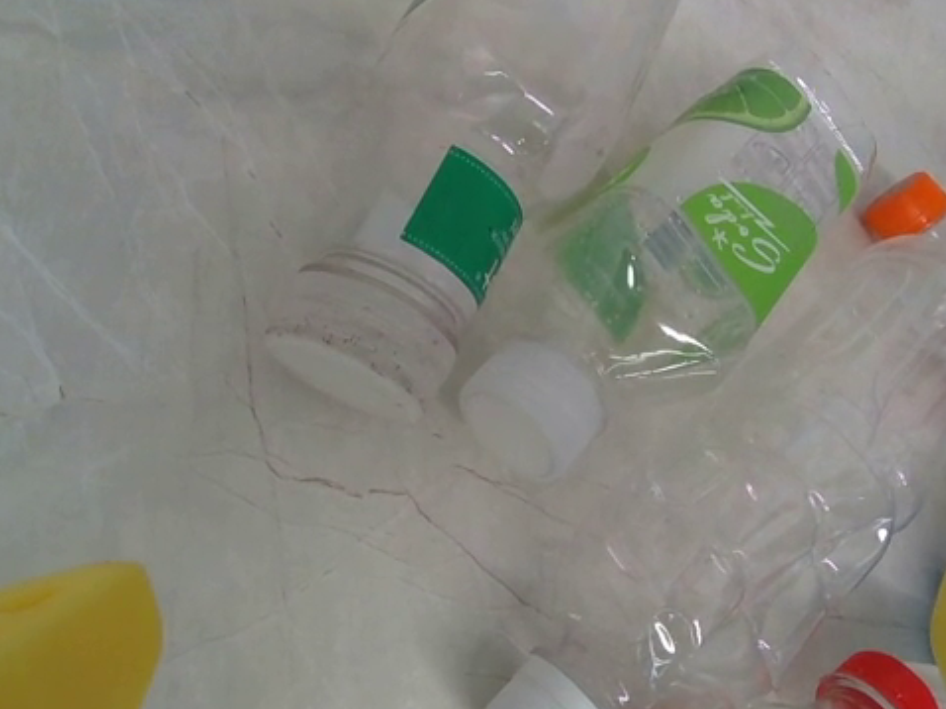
### If this photo were rotated 90 degrees counterclockwise, would the green-label bottle @ 729,218 end up below or above the green-square bottle @ 493,129?
above

### Does a tool sliding straight from the green-square bottle @ 493,129 to the green-label bottle @ 729,218 move toward the image's left edge?
no

